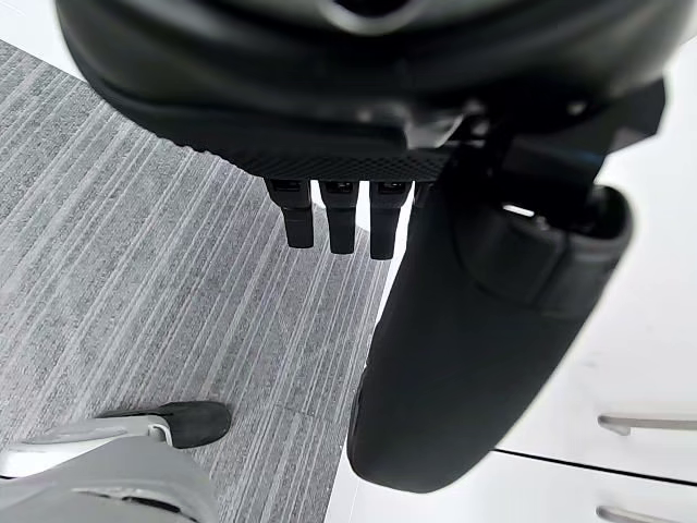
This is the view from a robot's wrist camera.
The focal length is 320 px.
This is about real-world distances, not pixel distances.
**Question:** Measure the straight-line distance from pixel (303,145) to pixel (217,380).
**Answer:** 58.1 cm

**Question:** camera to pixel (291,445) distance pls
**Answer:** 57.8 cm

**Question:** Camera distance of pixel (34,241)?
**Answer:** 47.6 cm

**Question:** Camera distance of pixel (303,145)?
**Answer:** 5.7 cm

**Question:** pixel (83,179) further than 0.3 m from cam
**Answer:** Yes

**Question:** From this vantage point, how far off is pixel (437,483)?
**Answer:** 6.8 cm

